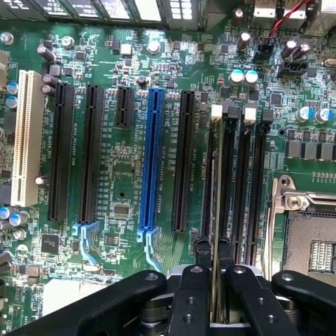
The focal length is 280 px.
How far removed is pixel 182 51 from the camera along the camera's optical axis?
18.2cm

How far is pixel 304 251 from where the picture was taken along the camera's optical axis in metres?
0.171

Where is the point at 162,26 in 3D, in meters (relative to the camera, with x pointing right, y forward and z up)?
(-0.003, 0.183, 0.093)

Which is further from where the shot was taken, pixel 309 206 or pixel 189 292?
pixel 309 206

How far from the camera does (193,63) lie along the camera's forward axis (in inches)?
7.15

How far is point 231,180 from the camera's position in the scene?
17.7 cm

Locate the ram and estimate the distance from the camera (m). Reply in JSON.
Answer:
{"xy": [215, 190], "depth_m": 0.177}

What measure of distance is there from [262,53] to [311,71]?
0.122 feet

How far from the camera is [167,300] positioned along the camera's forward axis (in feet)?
0.325

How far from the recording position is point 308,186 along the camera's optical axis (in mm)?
173

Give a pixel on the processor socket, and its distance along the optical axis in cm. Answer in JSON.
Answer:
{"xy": [327, 238], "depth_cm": 17.0}

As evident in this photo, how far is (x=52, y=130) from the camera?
185 millimetres

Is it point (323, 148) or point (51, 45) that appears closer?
point (323, 148)

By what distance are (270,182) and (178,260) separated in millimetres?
80

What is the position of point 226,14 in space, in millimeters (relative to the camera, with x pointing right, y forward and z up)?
(39, 178, 101)

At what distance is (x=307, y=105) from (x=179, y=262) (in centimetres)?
13.4

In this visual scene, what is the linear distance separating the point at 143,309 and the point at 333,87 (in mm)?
172

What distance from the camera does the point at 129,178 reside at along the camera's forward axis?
0.187 m

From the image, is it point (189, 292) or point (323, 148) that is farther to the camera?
point (323, 148)
